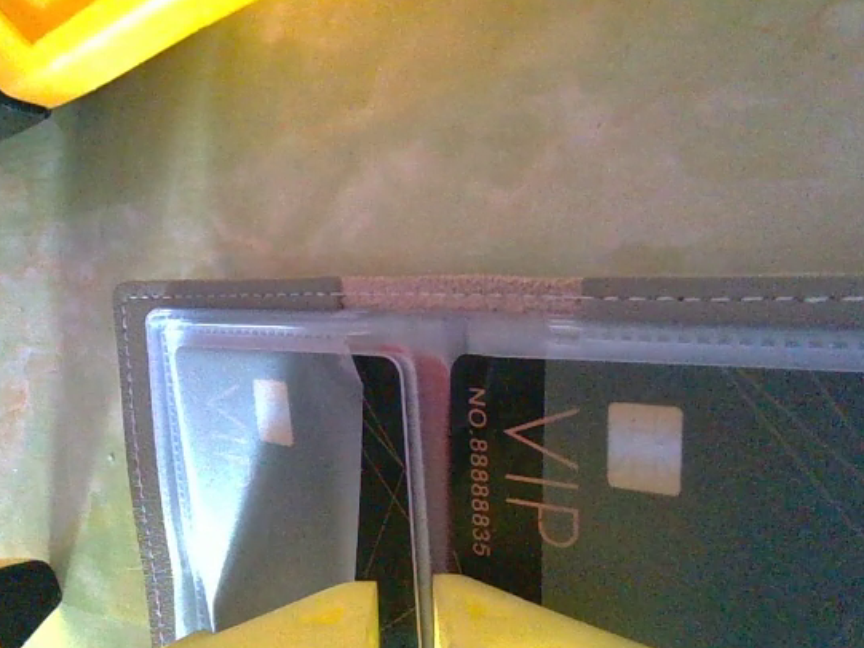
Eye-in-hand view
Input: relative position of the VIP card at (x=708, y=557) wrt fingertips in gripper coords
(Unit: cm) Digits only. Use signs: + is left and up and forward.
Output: (-4.0, 1.5, -0.6)
